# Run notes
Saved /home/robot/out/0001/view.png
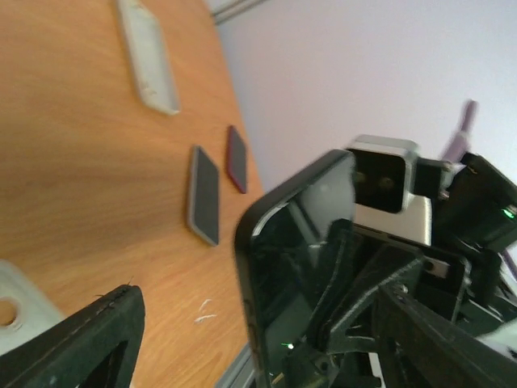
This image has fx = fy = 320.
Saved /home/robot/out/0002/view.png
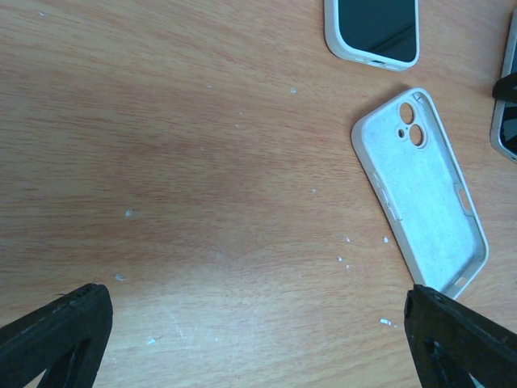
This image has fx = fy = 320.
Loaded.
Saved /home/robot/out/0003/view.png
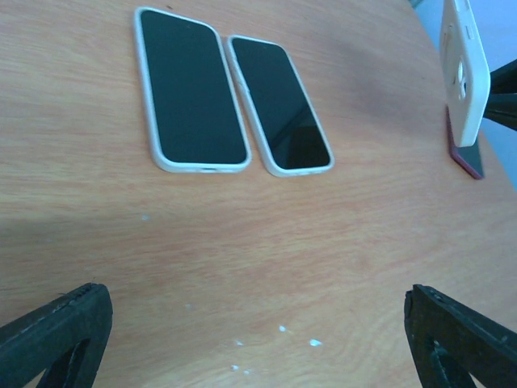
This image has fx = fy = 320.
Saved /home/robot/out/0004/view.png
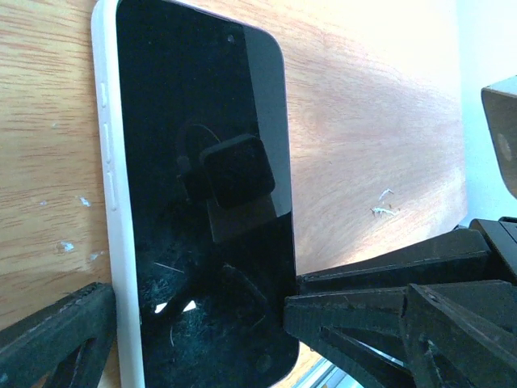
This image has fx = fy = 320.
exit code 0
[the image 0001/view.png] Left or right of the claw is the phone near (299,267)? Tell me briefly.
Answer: Pretty sure it's right.
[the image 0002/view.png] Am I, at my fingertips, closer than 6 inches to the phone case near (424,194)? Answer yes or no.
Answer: No
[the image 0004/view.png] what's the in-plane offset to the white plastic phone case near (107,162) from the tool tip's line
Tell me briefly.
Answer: It needs 1.8 inches left and 1.5 inches up.
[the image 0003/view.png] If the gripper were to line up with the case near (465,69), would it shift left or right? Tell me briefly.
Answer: Right, judging by the image.
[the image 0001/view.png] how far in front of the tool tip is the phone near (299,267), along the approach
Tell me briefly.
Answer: Something like 0.9 inches.
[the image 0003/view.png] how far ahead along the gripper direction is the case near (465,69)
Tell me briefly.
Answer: 6.9 inches forward.
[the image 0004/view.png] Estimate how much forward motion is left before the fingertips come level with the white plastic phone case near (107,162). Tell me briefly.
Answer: Approx. 0.6 inches.
